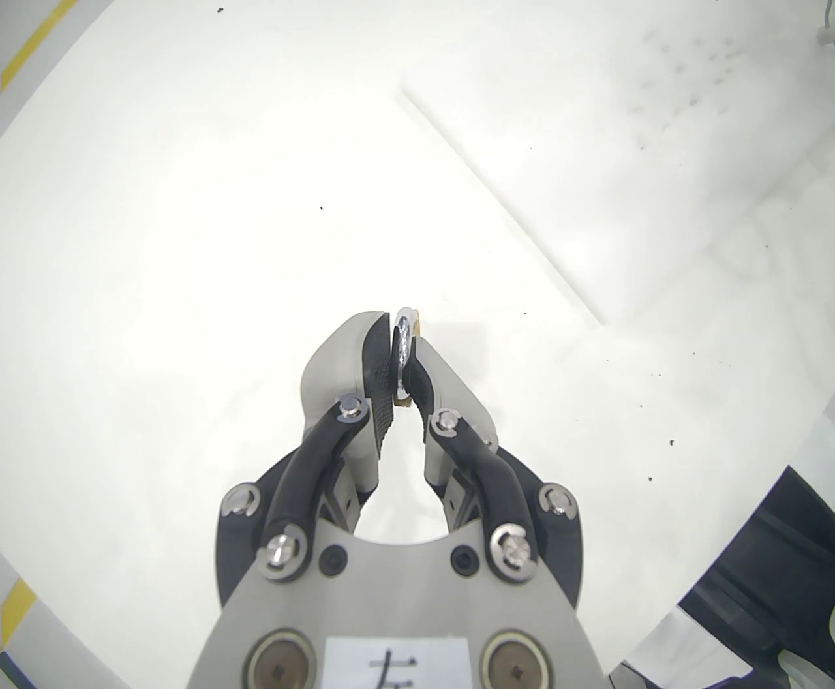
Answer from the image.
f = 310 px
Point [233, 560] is 13 centimetres above the table.
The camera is 19 centimetres above the table.
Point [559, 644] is 14 centimetres above the table.
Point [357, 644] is 14 centimetres above the table.
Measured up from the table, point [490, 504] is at 12 centimetres.
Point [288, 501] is 12 centimetres above the table.
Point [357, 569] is 13 centimetres above the table.
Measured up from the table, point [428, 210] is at 0 centimetres.
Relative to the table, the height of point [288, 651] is 14 centimetres.
